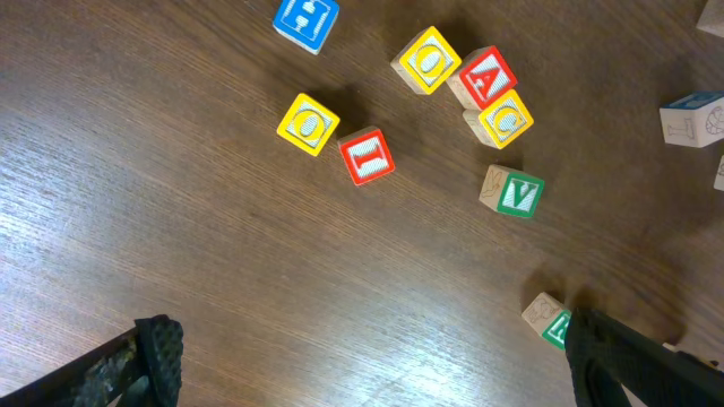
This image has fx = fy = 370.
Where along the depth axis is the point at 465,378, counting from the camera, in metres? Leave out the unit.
0.346

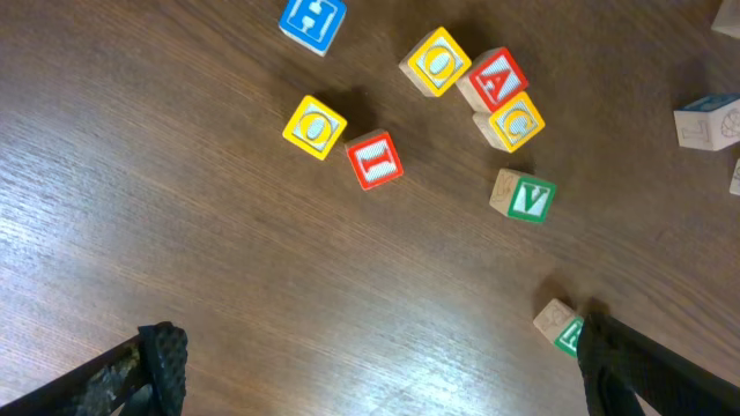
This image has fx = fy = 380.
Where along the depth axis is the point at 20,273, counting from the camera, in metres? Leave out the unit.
0.271

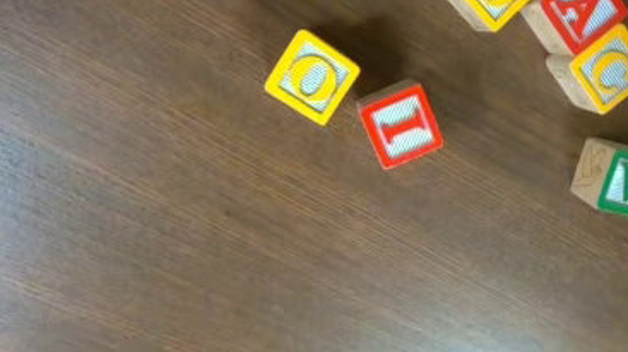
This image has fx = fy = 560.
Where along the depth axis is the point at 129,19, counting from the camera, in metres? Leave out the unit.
0.266

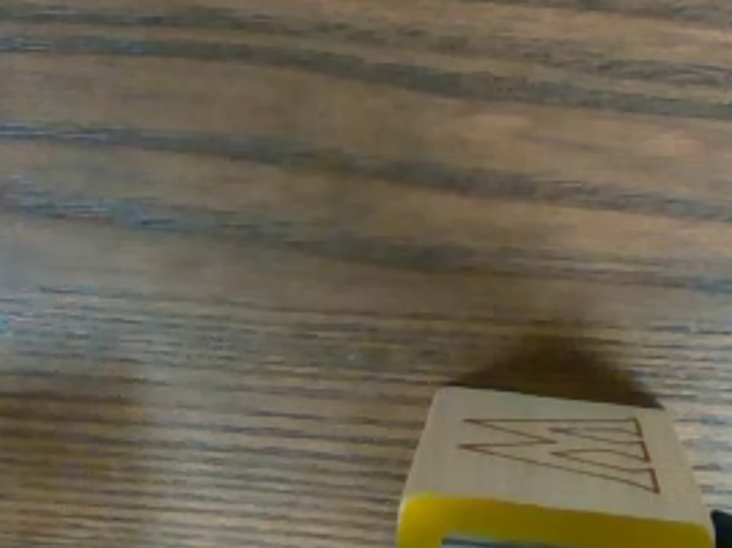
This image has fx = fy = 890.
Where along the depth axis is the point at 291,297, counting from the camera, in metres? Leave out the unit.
0.114

